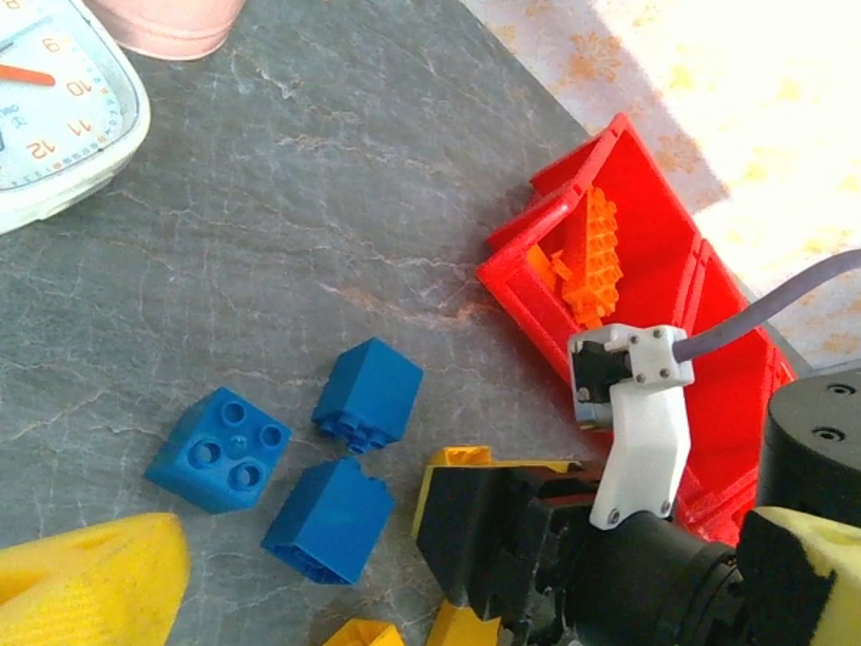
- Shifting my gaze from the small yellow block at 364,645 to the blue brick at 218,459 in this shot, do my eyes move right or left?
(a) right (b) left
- (b) left
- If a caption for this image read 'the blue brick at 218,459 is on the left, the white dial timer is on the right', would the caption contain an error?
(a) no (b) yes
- (b) yes
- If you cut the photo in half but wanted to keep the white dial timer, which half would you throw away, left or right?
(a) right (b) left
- (a) right
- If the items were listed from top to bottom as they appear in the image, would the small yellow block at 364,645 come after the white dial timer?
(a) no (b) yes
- (b) yes
